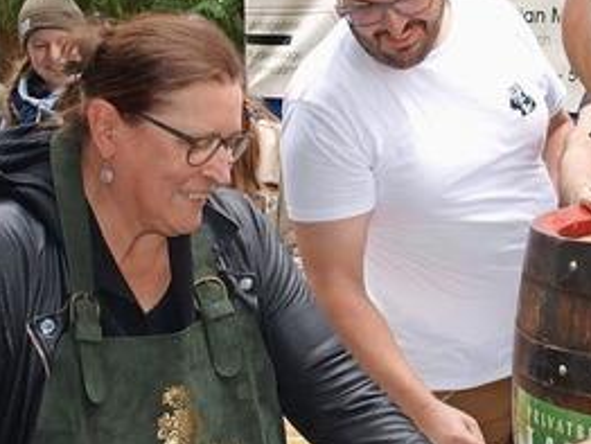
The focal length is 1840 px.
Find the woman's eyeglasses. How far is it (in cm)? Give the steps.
Pixel: (208, 143)
Edges: (131, 113), (249, 140)
Apparent size = sqrt((249 - 131)^2 + (140 - 113)^2) = 121 px
Actual size ≈ 12.9 cm
Distance from the camera = focal length * actual size / apparent size = 1840 * 12.9 / 121 = 196.2 cm
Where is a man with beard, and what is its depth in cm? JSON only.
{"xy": [422, 170], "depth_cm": 245.0}
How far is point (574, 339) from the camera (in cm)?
191.4
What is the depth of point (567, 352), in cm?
192.2
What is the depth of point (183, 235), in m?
2.034
